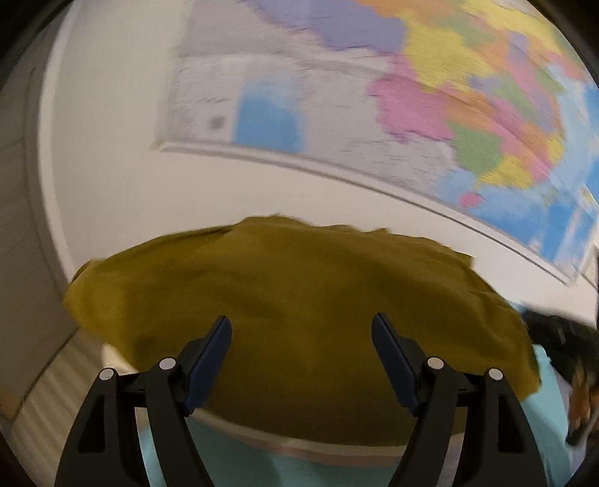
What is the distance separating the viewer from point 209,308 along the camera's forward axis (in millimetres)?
156

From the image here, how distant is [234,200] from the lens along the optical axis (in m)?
0.35

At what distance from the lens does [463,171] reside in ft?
0.82

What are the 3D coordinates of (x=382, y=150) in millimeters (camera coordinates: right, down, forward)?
(110, -141, 269)

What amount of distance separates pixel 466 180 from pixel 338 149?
0.635ft

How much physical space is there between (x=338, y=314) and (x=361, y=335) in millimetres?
22

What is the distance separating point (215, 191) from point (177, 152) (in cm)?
10.5

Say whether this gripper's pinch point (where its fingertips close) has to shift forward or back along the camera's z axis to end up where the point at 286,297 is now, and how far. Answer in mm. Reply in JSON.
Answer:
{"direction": "forward", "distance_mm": 34}

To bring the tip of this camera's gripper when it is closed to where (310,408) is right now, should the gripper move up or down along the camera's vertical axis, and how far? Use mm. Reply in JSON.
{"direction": "down", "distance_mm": 52}

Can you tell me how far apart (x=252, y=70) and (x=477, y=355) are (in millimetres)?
410

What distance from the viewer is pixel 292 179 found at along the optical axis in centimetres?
31.8

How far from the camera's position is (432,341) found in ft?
0.44

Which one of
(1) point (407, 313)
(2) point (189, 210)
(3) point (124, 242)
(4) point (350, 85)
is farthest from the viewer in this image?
(3) point (124, 242)

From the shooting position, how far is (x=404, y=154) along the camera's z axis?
264 mm

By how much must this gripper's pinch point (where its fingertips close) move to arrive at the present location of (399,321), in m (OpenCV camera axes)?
(0.072, 0.013, 0.019)

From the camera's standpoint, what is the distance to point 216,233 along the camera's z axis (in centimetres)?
24.6

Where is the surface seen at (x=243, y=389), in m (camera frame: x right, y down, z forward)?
(-0.033, 0.078, 0.115)

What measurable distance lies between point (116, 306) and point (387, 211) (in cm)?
33.5

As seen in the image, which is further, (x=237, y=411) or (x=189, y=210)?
(x=189, y=210)

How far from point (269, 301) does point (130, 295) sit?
0.355 ft

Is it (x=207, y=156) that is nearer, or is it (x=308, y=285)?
(x=308, y=285)

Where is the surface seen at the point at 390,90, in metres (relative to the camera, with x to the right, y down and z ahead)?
(0.118, -0.215, 0.224)

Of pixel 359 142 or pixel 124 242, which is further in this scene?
pixel 124 242

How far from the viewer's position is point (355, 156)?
28.2 centimetres

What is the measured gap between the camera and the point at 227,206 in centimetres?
36.3

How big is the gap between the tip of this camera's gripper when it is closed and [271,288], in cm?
4.6

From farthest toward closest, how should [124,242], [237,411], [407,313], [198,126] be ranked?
[124,242] → [198,126] → [407,313] → [237,411]
